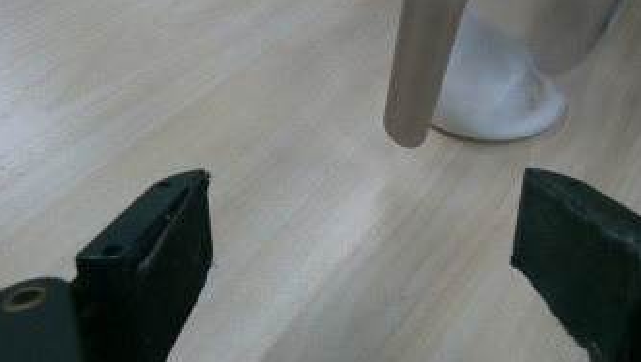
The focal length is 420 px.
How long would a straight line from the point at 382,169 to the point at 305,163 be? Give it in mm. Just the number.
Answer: 33
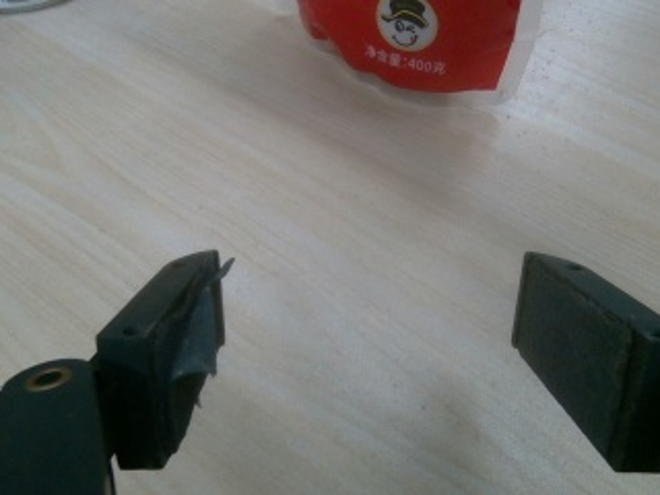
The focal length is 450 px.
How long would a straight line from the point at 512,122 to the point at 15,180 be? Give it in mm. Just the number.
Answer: 197
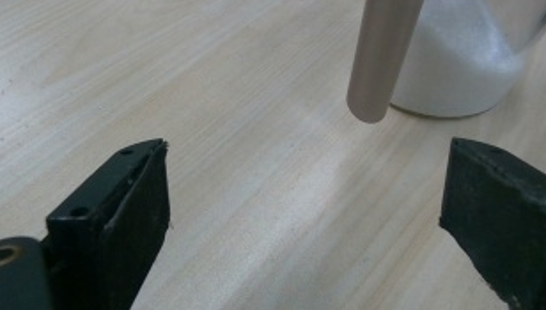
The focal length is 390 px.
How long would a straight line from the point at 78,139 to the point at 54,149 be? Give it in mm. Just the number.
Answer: 12
